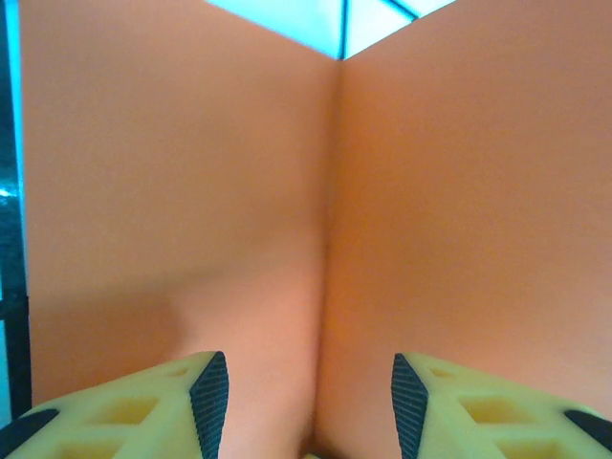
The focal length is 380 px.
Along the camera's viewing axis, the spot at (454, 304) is 105 millimetres out.
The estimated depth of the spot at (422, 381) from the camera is 73 millimetres.
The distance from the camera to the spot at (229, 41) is 102 millimetres.
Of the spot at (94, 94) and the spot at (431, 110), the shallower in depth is the spot at (94, 94).
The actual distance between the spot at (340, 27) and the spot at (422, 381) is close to 118 millimetres.
